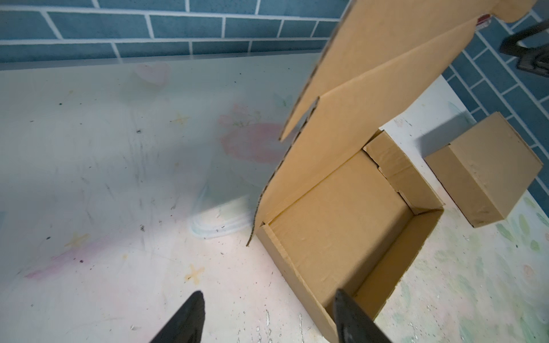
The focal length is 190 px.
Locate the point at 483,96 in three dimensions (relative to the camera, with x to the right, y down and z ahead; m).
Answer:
(0.659, -0.260, 0.588)

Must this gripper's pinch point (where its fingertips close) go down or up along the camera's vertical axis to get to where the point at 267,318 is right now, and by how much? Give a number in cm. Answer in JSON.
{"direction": "down", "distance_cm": 10.6}

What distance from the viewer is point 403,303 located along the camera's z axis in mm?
304

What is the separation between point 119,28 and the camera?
0.31 meters

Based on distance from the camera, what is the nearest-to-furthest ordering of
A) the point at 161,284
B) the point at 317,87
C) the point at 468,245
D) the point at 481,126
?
the point at 317,87 → the point at 161,284 → the point at 468,245 → the point at 481,126

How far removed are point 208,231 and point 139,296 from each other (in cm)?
10.0

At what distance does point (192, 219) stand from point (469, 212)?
53.9cm

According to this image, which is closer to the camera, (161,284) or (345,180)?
(161,284)

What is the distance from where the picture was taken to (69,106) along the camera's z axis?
0.895 ft

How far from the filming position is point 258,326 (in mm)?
241

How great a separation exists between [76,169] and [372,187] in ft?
1.52

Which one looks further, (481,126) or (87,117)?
(481,126)

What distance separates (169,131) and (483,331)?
0.61 meters

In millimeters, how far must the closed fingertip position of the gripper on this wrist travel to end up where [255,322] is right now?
184

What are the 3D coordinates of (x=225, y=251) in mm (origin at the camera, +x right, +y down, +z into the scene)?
(-57, 82, 261)

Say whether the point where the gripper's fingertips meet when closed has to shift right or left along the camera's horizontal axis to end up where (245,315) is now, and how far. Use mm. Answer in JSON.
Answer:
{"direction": "left", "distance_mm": 26}

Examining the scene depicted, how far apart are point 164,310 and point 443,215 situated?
1.689 feet

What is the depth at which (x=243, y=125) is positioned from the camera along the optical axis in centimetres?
33.9

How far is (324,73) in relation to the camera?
0.280 ft

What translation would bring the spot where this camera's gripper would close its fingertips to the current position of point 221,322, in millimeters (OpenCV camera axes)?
(-54, 102, 139)

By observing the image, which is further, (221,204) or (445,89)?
(445,89)

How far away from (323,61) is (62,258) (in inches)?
12.27

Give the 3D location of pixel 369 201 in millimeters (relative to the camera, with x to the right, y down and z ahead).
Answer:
(189, 24, 354)

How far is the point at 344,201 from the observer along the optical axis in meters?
0.34

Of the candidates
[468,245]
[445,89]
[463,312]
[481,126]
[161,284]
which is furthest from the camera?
[445,89]

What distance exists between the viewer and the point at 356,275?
298 millimetres

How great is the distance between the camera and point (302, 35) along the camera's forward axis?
0.45 m
